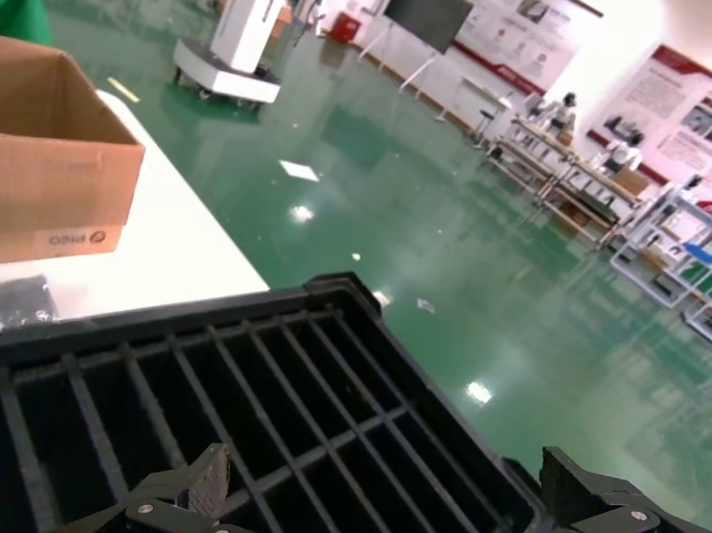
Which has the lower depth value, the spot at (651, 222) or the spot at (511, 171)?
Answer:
The spot at (651, 222).
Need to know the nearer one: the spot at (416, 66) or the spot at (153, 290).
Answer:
The spot at (153, 290).
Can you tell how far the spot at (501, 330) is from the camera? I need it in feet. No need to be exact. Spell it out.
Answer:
Nine feet.
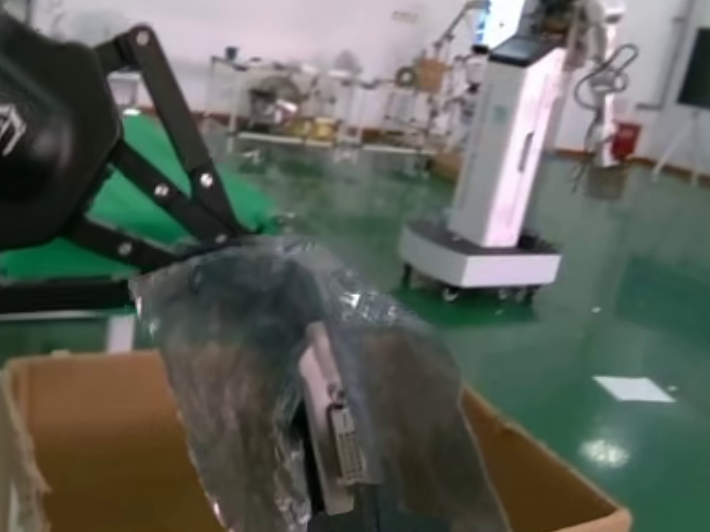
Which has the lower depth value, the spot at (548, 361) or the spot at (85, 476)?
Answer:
The spot at (85, 476).
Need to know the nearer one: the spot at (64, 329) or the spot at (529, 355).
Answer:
The spot at (64, 329).
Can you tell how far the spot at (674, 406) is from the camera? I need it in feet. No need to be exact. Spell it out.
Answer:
Nine feet.
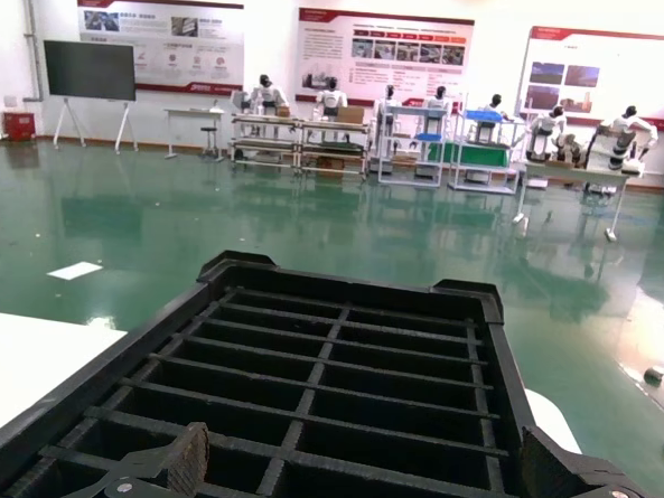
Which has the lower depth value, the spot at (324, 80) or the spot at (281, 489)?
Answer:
The spot at (281, 489).
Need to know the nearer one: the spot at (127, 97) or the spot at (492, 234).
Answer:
The spot at (492, 234).
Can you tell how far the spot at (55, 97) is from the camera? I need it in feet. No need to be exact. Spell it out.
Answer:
Twenty-two feet.
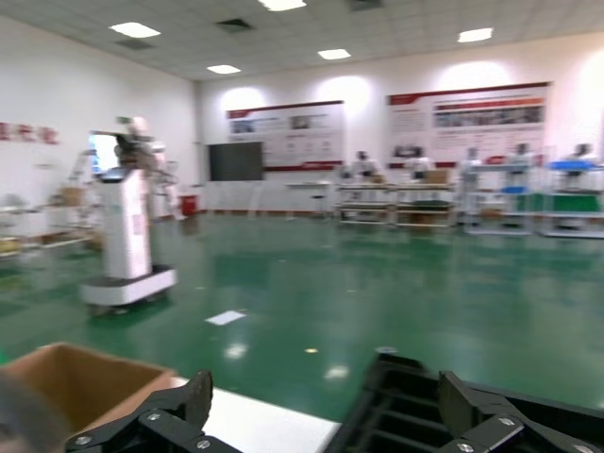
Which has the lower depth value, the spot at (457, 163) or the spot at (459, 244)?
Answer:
The spot at (459, 244).
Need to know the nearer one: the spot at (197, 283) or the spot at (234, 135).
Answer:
The spot at (197, 283).
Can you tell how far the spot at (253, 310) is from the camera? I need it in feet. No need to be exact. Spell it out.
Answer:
Ten feet.
